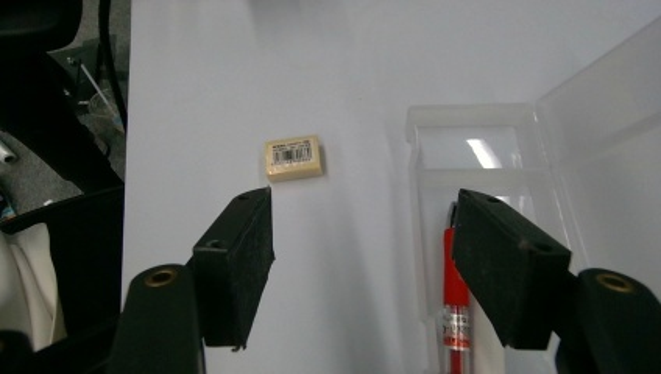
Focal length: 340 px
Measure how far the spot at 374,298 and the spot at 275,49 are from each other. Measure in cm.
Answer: Best guess: 18.9 centimetres.
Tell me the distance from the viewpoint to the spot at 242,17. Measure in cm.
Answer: It's about 26.9 centimetres away.
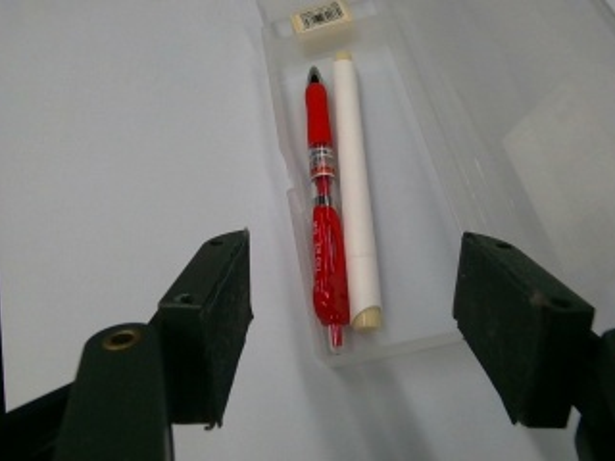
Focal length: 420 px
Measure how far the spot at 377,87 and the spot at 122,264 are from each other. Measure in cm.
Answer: Best guess: 15.8 centimetres.
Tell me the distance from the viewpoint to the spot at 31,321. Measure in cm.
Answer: It's about 19.4 centimetres away.
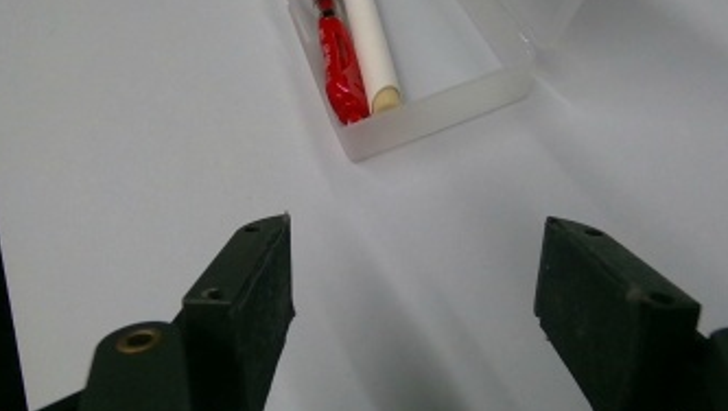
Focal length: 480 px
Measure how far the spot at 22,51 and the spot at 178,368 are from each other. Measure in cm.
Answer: Best guess: 26.9 centimetres.
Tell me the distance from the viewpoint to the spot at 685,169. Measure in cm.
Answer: It's about 14.6 centimetres away.
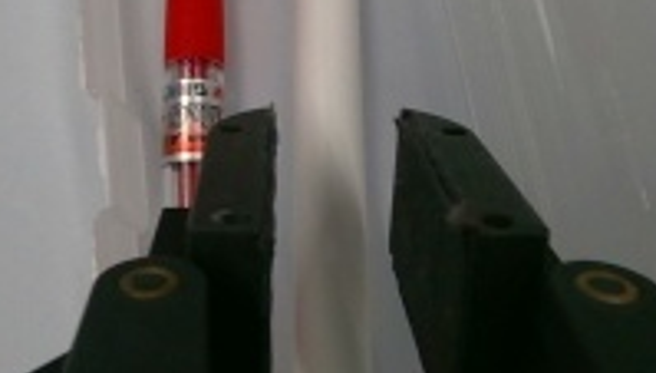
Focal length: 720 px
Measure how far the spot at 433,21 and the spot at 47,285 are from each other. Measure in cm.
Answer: Best guess: 9.1 centimetres.
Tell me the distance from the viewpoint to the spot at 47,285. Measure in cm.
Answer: It's about 13.4 centimetres away.
